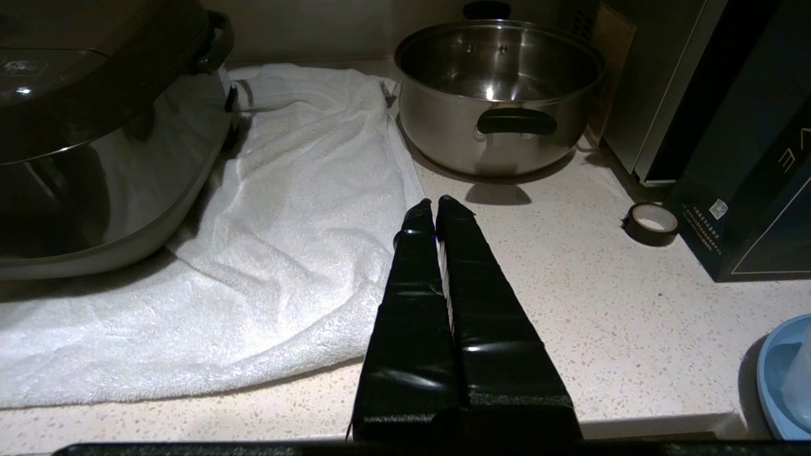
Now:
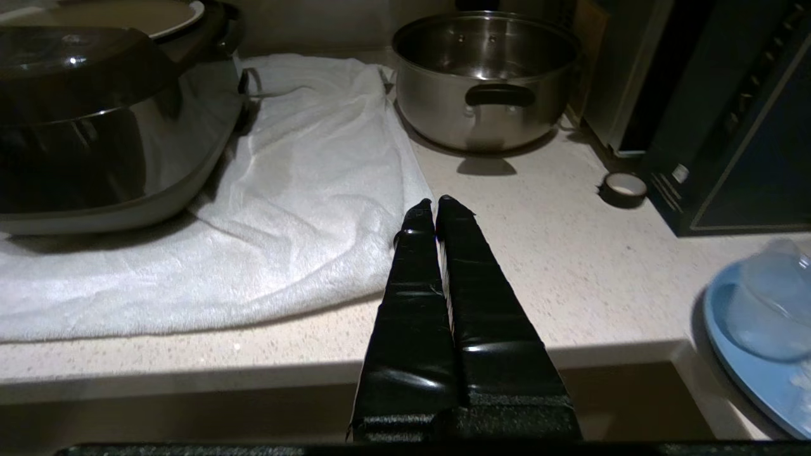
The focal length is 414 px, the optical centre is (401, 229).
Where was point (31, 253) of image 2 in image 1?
out of view
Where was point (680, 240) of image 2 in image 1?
[718, 286]
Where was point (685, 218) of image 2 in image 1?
[725, 261]
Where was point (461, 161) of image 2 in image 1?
[470, 187]
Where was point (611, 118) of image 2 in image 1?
[638, 143]
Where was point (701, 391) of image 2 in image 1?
out of view
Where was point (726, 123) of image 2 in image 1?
[779, 158]
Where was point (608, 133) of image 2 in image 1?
[634, 159]
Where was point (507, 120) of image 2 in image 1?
[521, 144]
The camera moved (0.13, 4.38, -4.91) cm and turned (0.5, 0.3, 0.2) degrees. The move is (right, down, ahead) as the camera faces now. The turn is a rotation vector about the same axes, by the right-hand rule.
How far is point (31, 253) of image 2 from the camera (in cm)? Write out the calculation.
Same point in image 1: out of view, so can't triangulate
Depth by eye ≈ 42.6 cm
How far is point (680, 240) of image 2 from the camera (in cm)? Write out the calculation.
Same point in image 1: (718, 286)
Lens distortion: small
With the camera's turn undone = (718, 286) rotated by (-0.5, -0.3, -0.2) degrees = (715, 288)
Parallax in y = 288 − 240 = 48 px
Pixels from centre = 288 − 229 = 59 px
Depth = (focal length × move down − pixels from centre × move ahead) ÷ parallax = (414 × 4.38 − 59 × (-4.91)) ÷ 48 = (1813.32 − (-289.69)) ÷ 48 = 2103.01 ÷ 48 = 43.8 cm
